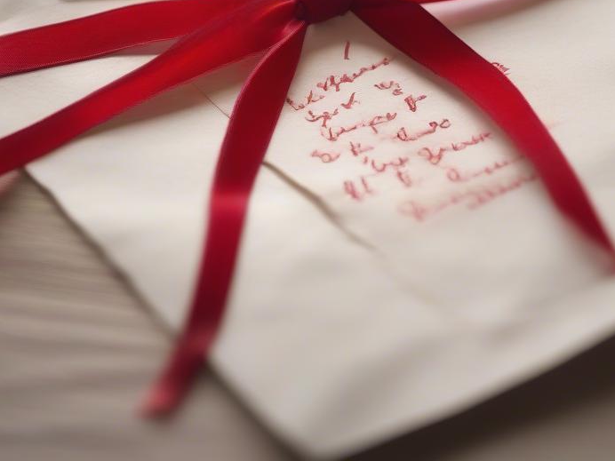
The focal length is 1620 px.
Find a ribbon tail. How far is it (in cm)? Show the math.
Position in the image: (228, 216)
Edge pixels: (166, 412), (294, 24)
Size in the image = √((294 - 166)² + (412 - 24)²) = 409 px
Physical size ≈ 7.4 cm
Depth = focal length × physical size / size in the image = 1620 × 7.4 / 409 = 29.3 cm
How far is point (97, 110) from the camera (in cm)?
30.6
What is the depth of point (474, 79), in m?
0.311
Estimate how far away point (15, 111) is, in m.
0.310
